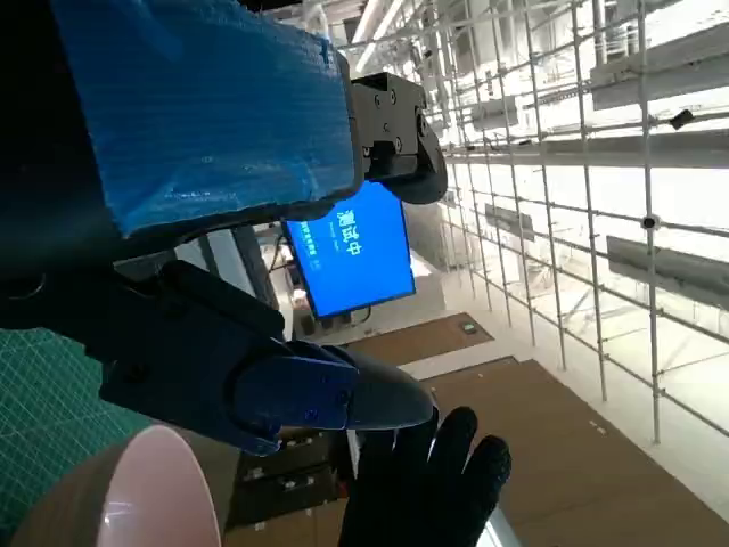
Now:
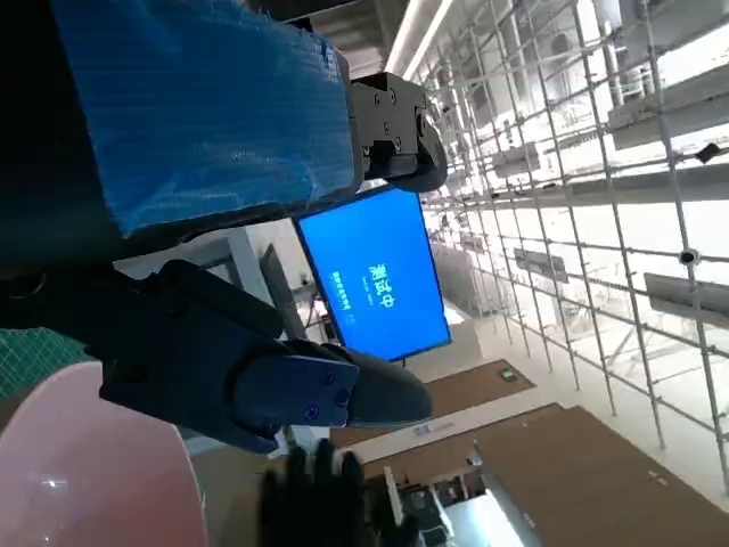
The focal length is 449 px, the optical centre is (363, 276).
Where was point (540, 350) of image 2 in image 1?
[501, 305]
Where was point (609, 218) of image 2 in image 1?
[580, 179]
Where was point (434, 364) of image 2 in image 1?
[398, 314]
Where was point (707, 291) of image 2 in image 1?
[663, 256]
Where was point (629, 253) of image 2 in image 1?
[595, 215]
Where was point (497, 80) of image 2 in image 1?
[482, 25]
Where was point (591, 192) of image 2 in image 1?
[565, 151]
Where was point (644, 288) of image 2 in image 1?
[605, 251]
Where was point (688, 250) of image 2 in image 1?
[650, 215]
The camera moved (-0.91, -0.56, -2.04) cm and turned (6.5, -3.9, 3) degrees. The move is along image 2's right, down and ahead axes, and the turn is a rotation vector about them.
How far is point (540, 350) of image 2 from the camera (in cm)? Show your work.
Match in image 1: (501, 305)
Lens distortion: small
With the camera's turn undone = (501, 305) rotated by (-6.5, 3.9, -3) degrees = (540, 350)
Shift in x = 540 - 540 = 0 px, too small to triangulate
Depth: about 473.2 cm
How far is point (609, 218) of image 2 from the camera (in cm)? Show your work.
Match in image 1: (580, 179)
Lens distortion: small
With the camera's turn undone = (580, 179) rotated by (-6.5, 3.9, -3) degrees = (610, 217)
Shift in x = 610 - 609 = 1 px, too small to triangulate
Depth: about 329.4 cm
